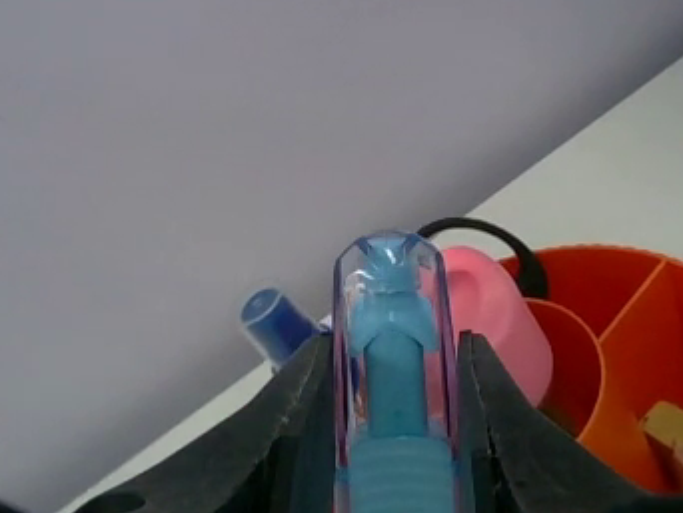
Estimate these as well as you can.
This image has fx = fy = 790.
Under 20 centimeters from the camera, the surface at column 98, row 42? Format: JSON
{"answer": false}
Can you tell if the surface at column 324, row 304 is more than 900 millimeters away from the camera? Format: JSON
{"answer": false}
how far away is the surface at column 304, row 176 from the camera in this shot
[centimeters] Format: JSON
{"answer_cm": 44.3}
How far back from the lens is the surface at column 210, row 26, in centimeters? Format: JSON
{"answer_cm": 39.1}
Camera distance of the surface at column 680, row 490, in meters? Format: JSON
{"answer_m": 0.218}
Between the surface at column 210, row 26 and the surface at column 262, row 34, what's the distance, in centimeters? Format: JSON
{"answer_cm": 2.6}
